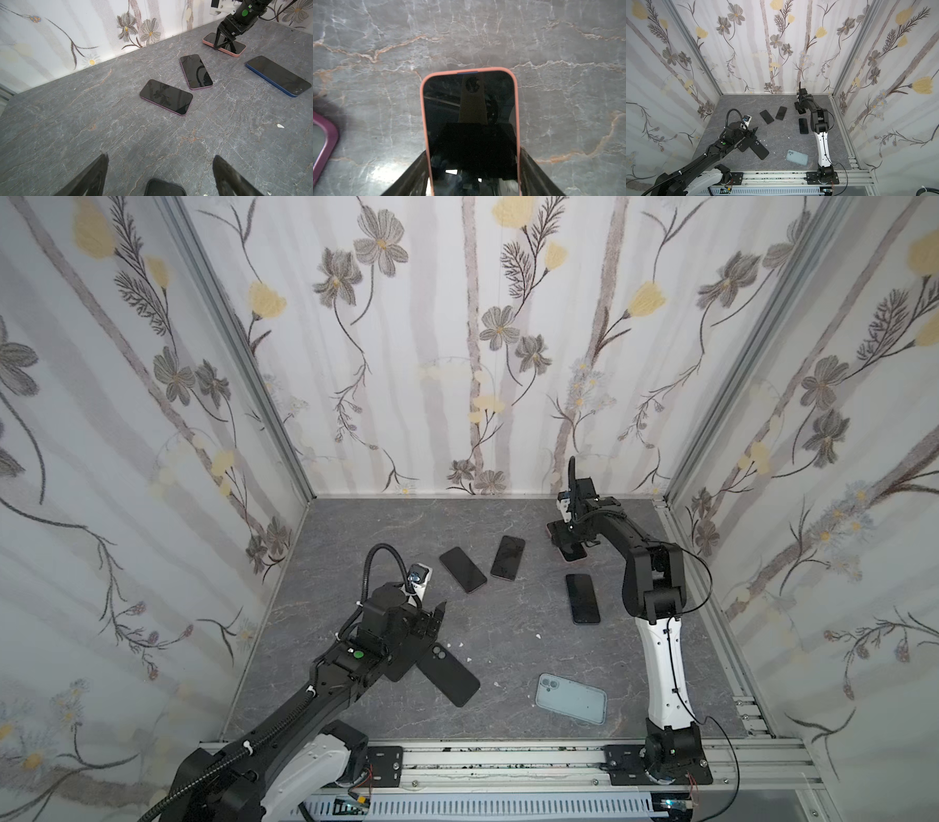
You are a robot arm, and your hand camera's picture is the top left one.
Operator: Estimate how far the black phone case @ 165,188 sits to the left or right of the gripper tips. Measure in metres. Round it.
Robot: Right: 0.01 m
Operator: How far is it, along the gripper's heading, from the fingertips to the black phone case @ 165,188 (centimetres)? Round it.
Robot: 5 cm
